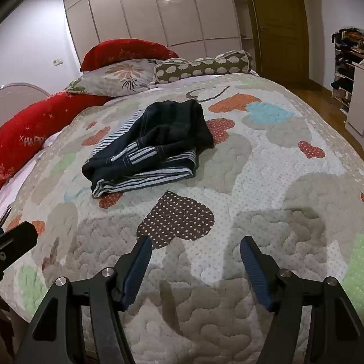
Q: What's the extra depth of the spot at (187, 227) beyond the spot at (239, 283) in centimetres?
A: 5.1cm
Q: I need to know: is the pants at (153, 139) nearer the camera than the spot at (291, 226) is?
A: nope
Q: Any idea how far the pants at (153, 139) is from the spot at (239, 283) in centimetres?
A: 18.3cm
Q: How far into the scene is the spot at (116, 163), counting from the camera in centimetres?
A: 20.6cm
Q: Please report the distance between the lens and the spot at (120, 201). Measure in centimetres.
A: 21.2cm
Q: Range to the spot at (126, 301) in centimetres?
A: 6.2cm
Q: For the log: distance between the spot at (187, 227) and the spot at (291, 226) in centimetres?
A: 10.1cm
